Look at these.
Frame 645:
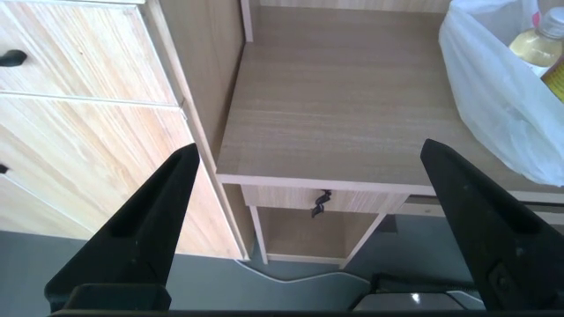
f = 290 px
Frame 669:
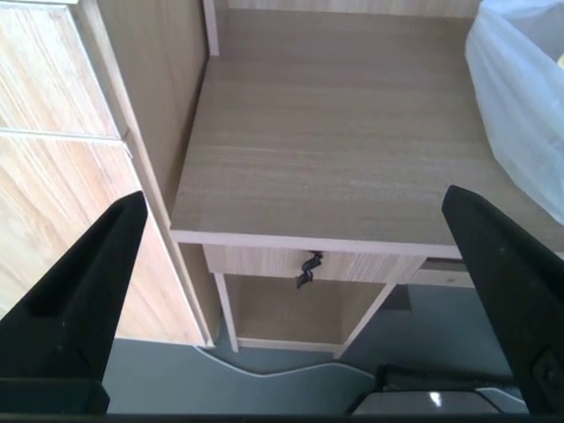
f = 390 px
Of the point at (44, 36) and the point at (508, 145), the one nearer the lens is the point at (44, 36).
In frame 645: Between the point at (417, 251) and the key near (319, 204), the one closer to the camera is the key near (319, 204).
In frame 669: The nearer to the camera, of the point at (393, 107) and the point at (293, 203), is the point at (293, 203).
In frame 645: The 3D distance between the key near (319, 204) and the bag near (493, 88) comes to 0.297 metres.
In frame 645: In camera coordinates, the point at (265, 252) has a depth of 0.897 metres.
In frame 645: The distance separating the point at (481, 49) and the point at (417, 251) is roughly 0.831 metres.
